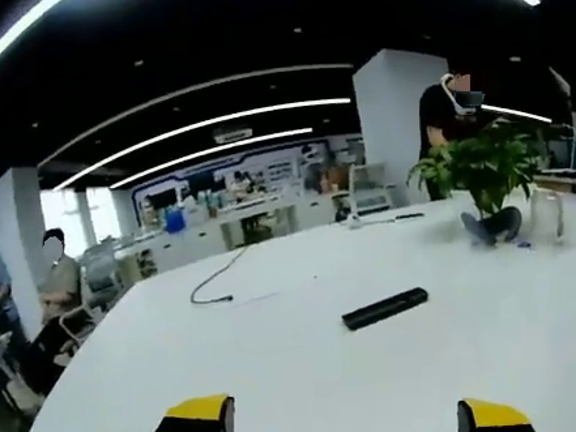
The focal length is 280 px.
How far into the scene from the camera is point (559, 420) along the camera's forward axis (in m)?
0.099

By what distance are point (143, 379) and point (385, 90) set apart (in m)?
3.249

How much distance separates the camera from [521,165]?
53.6cm

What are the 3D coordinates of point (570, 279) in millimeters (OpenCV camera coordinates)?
(497, 92, 289)

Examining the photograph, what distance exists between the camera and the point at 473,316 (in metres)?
0.315

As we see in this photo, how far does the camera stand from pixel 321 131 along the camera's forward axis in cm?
467.3

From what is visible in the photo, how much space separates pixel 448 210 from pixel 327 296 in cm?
79.6

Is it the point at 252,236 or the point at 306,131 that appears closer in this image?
the point at 252,236

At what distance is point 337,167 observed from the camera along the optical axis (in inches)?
118.41

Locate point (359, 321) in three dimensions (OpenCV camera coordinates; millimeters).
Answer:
(106, 159, 385)

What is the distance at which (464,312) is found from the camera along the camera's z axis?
0.332m

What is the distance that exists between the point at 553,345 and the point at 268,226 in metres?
3.163

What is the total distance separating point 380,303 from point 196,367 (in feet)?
1.061

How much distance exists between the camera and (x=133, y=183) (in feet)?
13.913

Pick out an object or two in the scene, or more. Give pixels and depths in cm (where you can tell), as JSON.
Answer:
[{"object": "chair", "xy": [99, 276]}, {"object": "slim black remote control", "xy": [385, 308], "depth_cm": 39.4}, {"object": "potted green plant", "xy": [487, 175], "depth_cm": 58.3}, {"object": "clear jar", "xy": [546, 213]}, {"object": "big white table", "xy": [310, 385], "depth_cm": 28.7}, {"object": "thin cable", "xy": [210, 278]}]

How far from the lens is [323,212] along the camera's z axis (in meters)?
2.799

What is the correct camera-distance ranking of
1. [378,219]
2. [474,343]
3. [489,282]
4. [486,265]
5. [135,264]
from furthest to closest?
1. [135,264]
2. [378,219]
3. [486,265]
4. [489,282]
5. [474,343]

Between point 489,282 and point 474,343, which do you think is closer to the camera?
point 474,343
